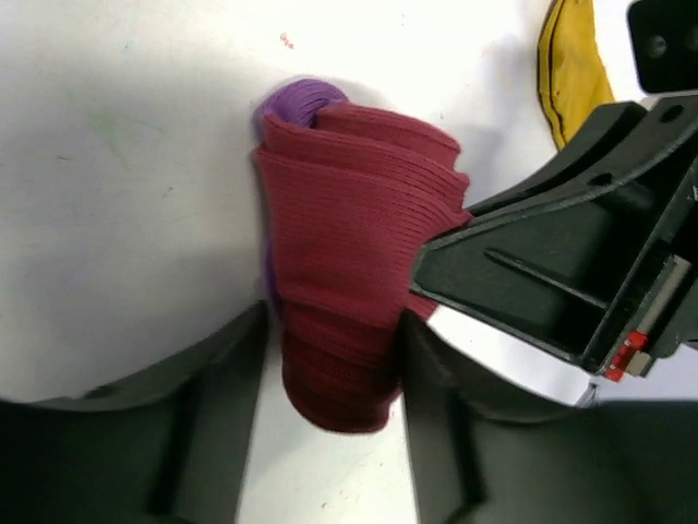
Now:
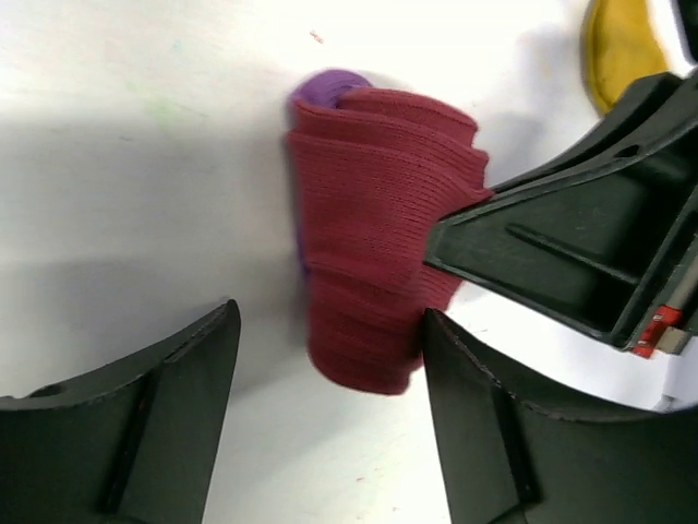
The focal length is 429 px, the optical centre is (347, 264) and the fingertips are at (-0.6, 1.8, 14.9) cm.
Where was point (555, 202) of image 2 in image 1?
[532, 227]
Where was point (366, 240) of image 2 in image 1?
[347, 272]
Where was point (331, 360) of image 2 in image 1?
[310, 400]
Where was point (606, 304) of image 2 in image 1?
[575, 326]
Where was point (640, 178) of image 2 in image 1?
[609, 205]
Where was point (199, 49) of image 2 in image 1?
[153, 51]
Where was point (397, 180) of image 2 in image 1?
[385, 210]
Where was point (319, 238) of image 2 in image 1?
[294, 269]
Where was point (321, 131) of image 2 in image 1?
[298, 153]
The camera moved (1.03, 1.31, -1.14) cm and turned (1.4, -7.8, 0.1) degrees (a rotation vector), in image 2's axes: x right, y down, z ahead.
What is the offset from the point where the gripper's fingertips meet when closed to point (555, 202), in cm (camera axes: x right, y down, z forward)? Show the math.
In image 1: (532, 227)
Lens distortion: small
Corrected for the turn = (532, 227) rotated by (-1.4, 7.8, -0.1) degrees = (606, 235)
Disparity in x = 606 - 555 = 51 px
Pixels from centre = 606 - 347 = 259 px
Depth = (focal length × move right - pixels from centre × move ahead) / disparity = (429 × 1.03 - 259 × (-1.14)) / 51 = (441.87 - (-295.26)) / 51 = 737.13 / 51 = 14.5 cm
Right of the camera = (x - centre x) × depth / focal length = (555 - 347) × 14.5 / 429 = 7.0 cm
Down from the camera = (y - centre y) × depth / focal length = (202 - 264) × 14.5 / 429 = -2.1 cm
From the fingertips = (right, down, depth) - fingertips = (7.0, -2.1, 14.5) - (-0.6, 1.8, 14.9) = (7.6, -3.9, -0.4) cm
Would the fingertips close on that exact spot? no
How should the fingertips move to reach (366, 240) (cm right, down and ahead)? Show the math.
In image 1: (347, 272)
Lens distortion: small
Corrected for the turn = (347, 272) rotated by (-1.4, 7.8, -0.1) degrees = (406, 283)
Disparity in y = 283 - 240 = 43 px
Pixels from centre = 283 - 264 = 19 px
Depth = (focal length × move down - pixels from centre × move ahead) / disparity = (429 × 1.31 - 19 × (-1.14)) / 43 = (561.99 - (-21.66)) / 43 = 583.65 / 43 = 13.6 cm
Right of the camera = (x - centre x) × depth / focal length = (366 - 347) × 13.6 / 429 = 0.6 cm
Down from the camera = (y - centre y) × depth / focal length = (240 - 264) × 13.6 / 429 = -0.8 cm
From the fingertips = (right, down, depth) - fingertips = (0.6, -0.8, 13.6) - (-0.6, 1.8, 14.9) = (1.2, -2.6, -1.3) cm
Would the fingertips close on that exact spot? no
